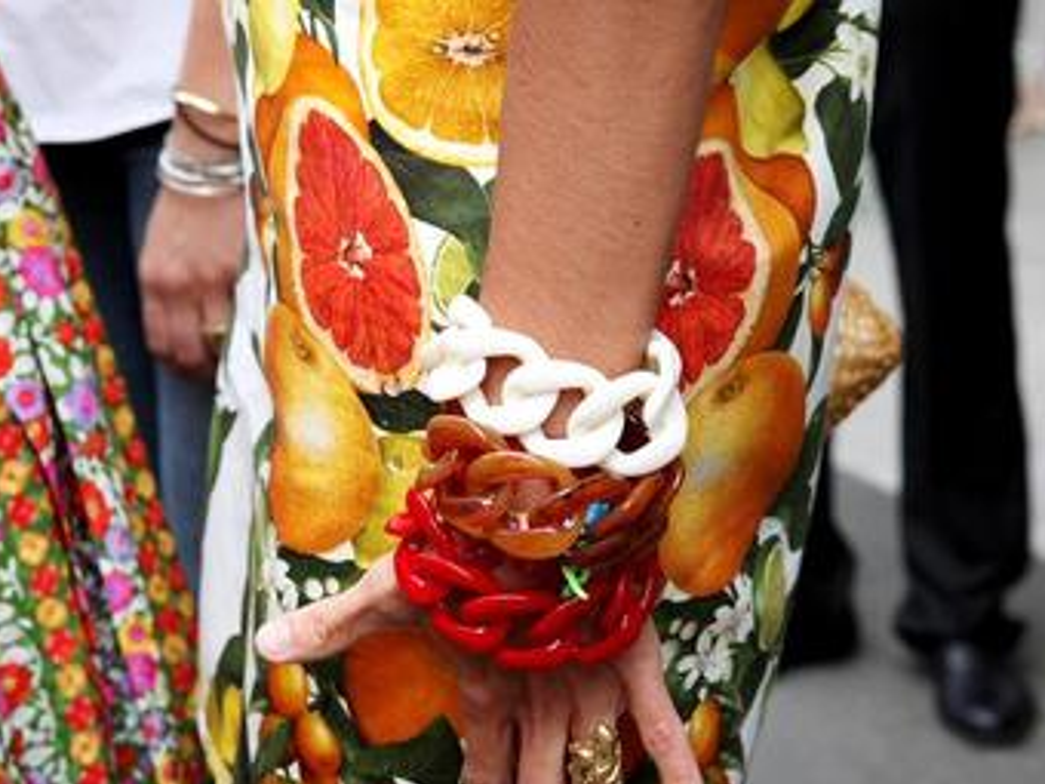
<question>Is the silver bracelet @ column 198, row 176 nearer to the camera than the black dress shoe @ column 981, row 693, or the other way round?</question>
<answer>the silver bracelet</answer>
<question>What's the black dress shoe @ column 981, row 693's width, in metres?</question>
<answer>0.10 m</answer>
